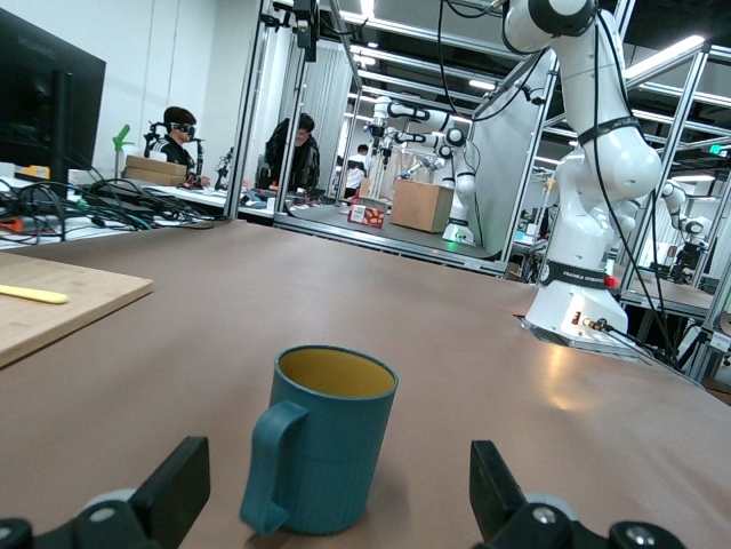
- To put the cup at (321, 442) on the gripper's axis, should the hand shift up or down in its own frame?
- down
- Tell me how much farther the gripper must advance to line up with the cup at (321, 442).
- approx. 85 millimeters
